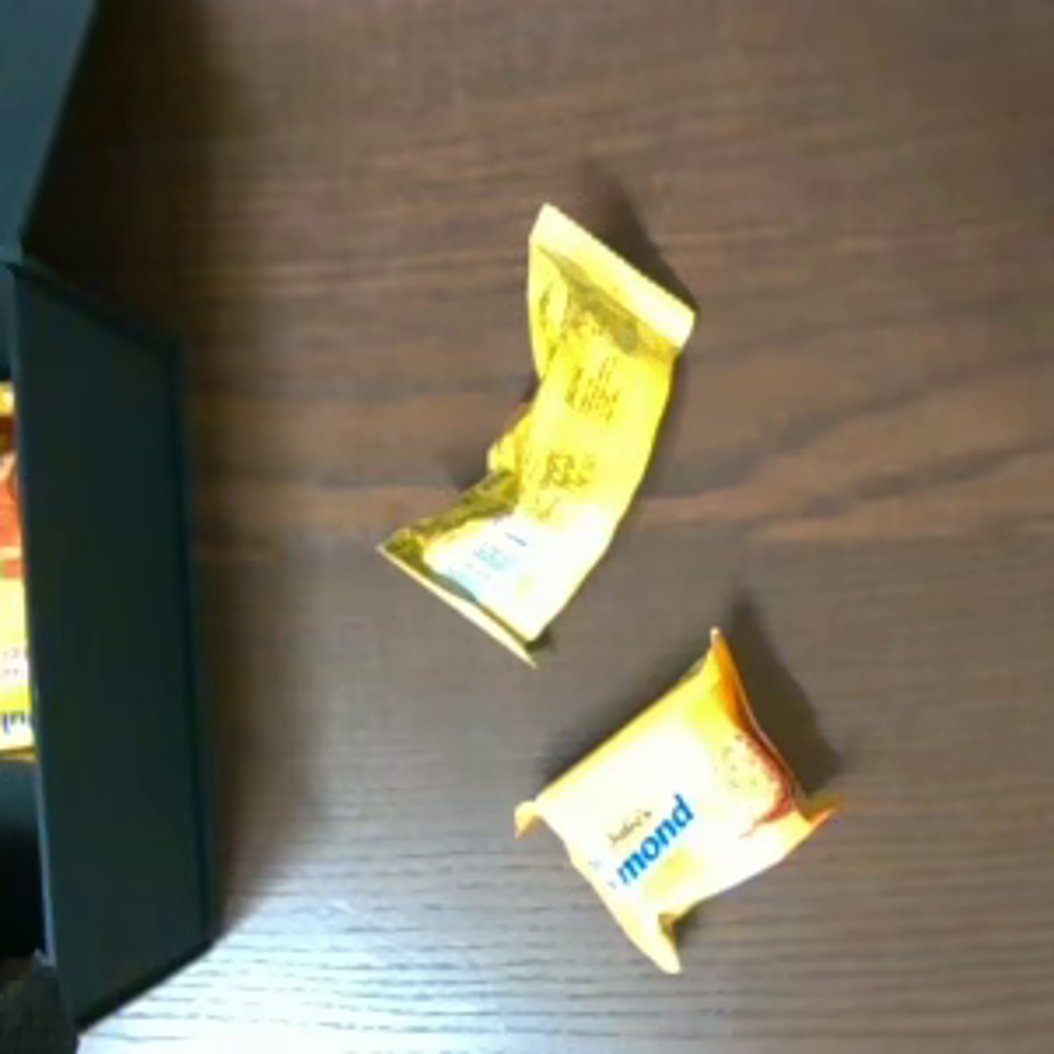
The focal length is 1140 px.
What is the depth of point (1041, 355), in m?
0.319
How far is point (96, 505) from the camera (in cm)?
29.9
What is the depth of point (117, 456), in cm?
30.9
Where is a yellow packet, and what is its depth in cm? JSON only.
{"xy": [505, 555], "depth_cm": 29.5}
